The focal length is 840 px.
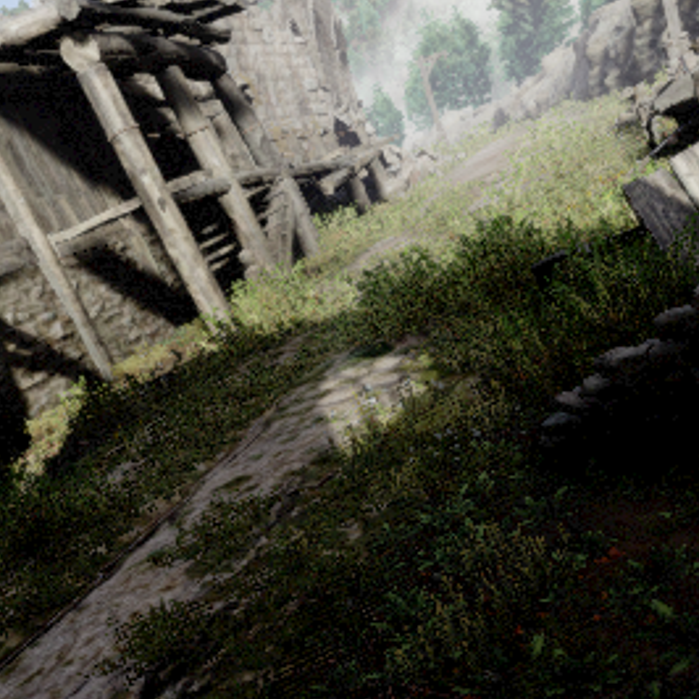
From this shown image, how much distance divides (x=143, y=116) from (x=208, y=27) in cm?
266

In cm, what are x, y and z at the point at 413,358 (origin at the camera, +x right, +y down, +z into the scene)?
(57, 12, 746)

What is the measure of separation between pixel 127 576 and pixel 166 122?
14814mm

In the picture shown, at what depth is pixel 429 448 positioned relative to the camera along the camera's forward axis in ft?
18.2

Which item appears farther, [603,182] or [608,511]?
[603,182]

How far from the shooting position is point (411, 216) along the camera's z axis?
1568 cm

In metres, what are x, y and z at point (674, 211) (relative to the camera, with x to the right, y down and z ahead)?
(2.51, -1.01, 6.74)

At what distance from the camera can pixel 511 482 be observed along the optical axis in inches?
184

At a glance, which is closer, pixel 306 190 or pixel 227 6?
pixel 227 6

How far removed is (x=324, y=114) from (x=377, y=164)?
11038 millimetres

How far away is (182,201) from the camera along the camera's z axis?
1286cm

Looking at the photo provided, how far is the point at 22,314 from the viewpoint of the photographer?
12088mm

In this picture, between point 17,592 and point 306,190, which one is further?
point 306,190

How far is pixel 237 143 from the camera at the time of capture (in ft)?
70.1

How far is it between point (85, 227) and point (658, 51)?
77.4ft

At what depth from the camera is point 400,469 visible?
534 centimetres

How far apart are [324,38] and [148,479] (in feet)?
118

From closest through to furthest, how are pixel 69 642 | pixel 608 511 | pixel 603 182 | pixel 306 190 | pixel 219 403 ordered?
pixel 608 511, pixel 69 642, pixel 219 403, pixel 603 182, pixel 306 190

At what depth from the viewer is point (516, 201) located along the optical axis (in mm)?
11587

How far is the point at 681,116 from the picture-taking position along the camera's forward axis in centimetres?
1234

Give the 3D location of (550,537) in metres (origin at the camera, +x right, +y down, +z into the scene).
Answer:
(0.98, 0.92, 3.97)

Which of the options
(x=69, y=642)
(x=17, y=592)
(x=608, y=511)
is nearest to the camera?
(x=608, y=511)

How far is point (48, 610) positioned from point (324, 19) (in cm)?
3915
